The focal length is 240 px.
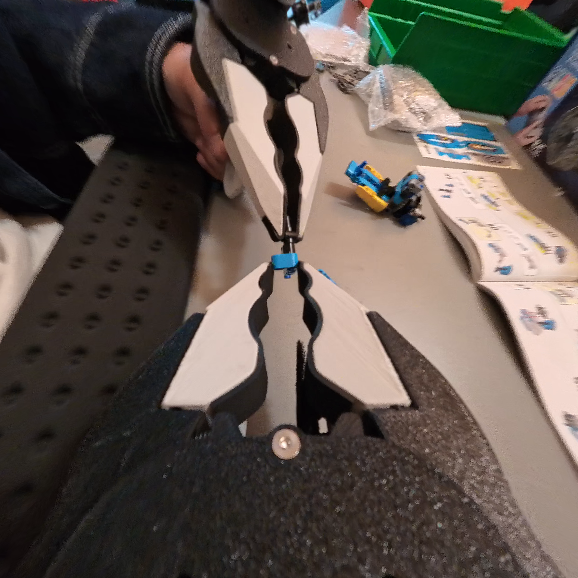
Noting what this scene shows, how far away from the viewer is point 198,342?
0.267 ft

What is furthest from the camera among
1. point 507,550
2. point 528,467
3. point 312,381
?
point 528,467

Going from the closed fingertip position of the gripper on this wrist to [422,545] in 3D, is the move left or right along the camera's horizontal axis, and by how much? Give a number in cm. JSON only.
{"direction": "right", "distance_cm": 2.2}

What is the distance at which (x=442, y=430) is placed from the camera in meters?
0.057

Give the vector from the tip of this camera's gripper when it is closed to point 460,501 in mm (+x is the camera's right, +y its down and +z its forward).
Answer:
(31, 53, -109)

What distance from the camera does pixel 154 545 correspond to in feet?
0.128

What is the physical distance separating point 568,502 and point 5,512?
1.060 feet

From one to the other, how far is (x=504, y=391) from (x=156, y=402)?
253 mm

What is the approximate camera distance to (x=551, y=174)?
372 mm

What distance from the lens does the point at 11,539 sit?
10.6 cm

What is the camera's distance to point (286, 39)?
0.161m

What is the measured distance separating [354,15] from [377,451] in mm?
935

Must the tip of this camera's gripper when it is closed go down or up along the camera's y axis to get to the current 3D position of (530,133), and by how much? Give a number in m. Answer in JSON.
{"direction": "up", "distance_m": 0.241}

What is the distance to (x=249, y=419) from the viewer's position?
159 mm

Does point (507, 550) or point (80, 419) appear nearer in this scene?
point (507, 550)

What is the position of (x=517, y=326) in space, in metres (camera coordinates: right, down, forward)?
(0.202, 0.033, 0.214)

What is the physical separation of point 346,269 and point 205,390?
189mm

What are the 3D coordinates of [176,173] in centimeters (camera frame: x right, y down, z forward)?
(-10.5, -10.8, 22.6)

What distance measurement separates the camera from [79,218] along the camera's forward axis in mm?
188

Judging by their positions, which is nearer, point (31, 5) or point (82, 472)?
point (82, 472)

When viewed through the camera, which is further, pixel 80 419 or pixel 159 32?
pixel 159 32

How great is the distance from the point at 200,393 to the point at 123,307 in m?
0.129

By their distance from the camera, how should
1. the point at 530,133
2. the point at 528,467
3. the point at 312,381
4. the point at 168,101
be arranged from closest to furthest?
the point at 312,381 < the point at 528,467 < the point at 168,101 < the point at 530,133

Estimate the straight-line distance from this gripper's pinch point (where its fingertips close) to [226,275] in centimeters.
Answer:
7.7

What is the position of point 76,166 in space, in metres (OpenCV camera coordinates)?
(-0.215, -0.124, 0.245)

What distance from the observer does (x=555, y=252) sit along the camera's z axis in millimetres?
260
